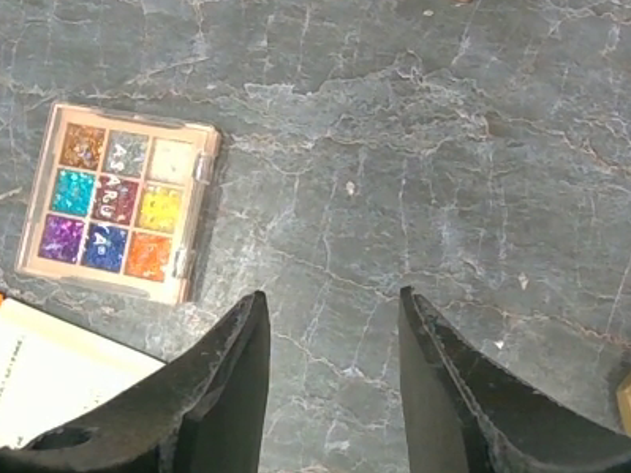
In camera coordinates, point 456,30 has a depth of 26 centimeters.
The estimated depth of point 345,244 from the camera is 26 centimeters.
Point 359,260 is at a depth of 26 centimeters.
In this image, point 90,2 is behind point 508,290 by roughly 5 centimeters.
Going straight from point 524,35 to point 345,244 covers 10 centimeters.
